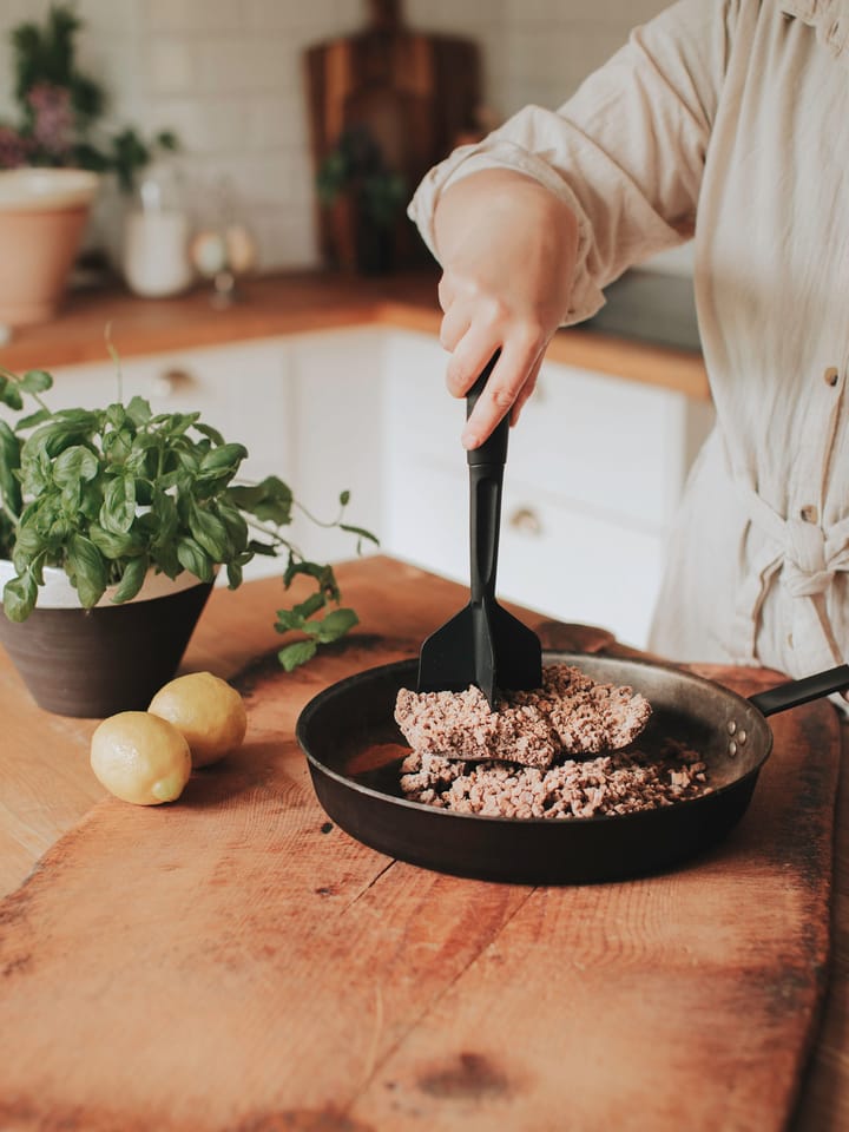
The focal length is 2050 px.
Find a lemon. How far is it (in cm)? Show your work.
Pixel: (140, 758)
Endpoints: (94, 730), (184, 784)
Span in the image = √((184 − 94)² + (784 − 730)²) = 105 px
Real span ≈ 6.6 cm
Depth = focal length × real span / span in the image = 2050 × 6.6 / 105 = 128.9 cm
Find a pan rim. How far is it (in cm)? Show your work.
Pixel: (532, 822)
Endpoints: (298, 744), (769, 751)
Span in the image = √((769 − 298)² + (751 − 744)²) = 471 px
Real span ≈ 27.5 cm
Depth = focal length × real span / span in the image = 2050 × 27.5 / 471 = 119.7 cm
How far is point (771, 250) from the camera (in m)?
1.602
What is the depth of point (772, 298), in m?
1.610
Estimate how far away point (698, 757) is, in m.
1.327
